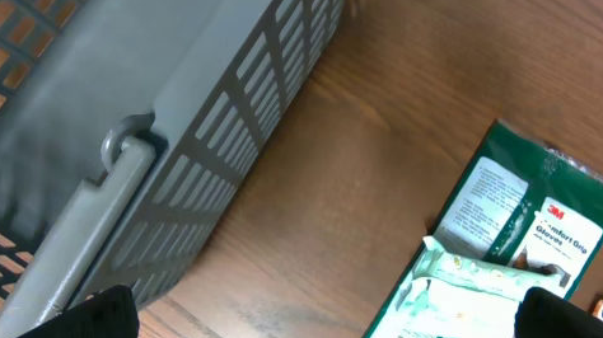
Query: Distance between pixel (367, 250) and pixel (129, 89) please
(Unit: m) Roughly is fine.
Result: Approximately 0.28 m.
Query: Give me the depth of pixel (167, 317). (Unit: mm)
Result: Approximately 392 mm.
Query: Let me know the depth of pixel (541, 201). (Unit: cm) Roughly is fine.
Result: Approximately 37 cm.
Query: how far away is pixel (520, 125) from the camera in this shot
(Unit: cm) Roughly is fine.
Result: Approximately 40 cm.
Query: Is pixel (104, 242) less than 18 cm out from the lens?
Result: Yes.
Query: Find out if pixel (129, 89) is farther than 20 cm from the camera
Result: Yes.
